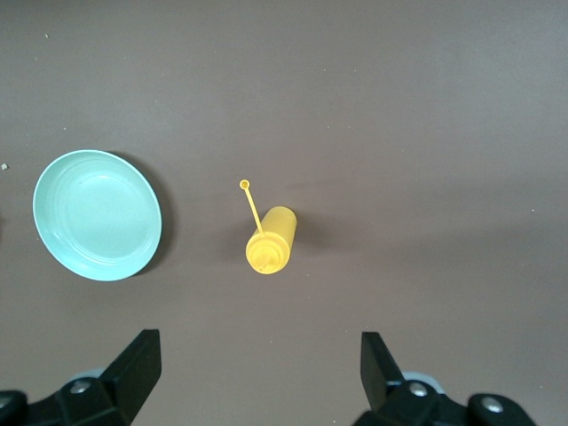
1. Quick check: fingertips to the yellow squeeze bottle at (269, 248), along the approach axis, how far? Answer in a sentence.
In the pointing direction, the distance still to close between the jaws and the yellow squeeze bottle at (269, 248) is 19.8cm.
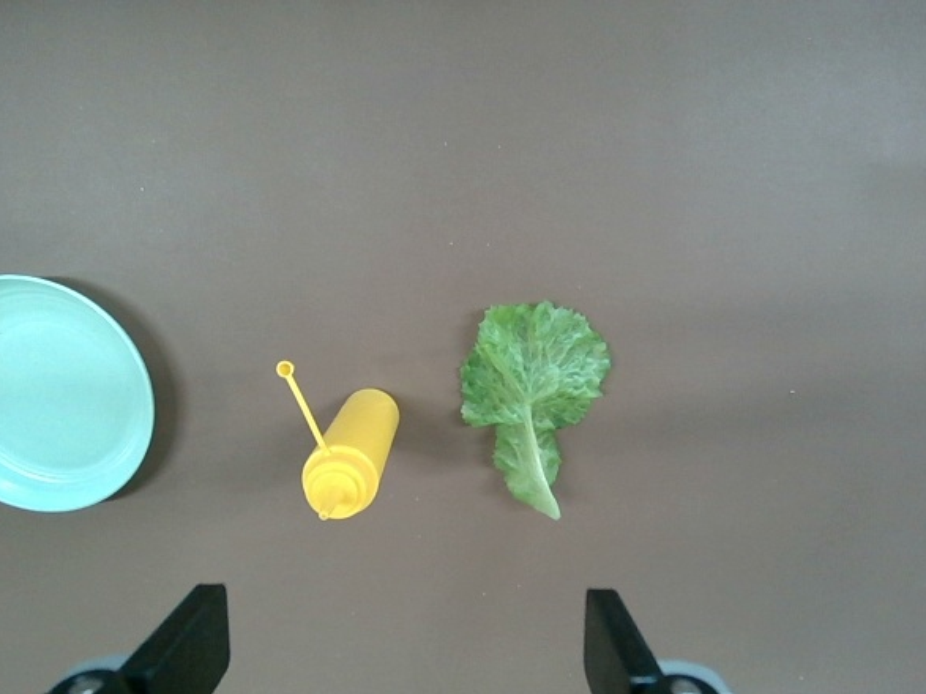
2. Quick check: fingertips to the yellow squeeze bottle at (341, 477), along the approach axis, how far? Answer in a sentence.
In the pointing direction, the distance still to close between the jaws and the yellow squeeze bottle at (341, 477) is 19.8cm.
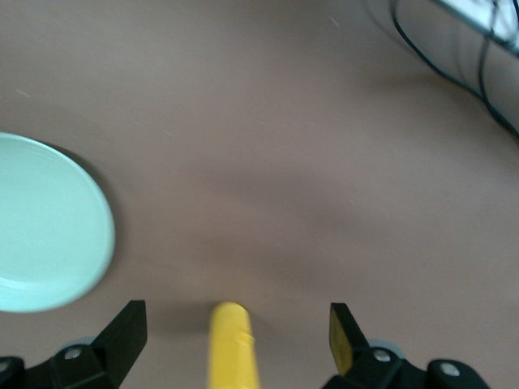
3. Quick check: fingertips to the mint-green plate at (57, 220), along the approach axis, how far? Answer in a sentence.
In the pointing direction, the distance still to close between the jaws and the mint-green plate at (57, 220) is 19.4cm.
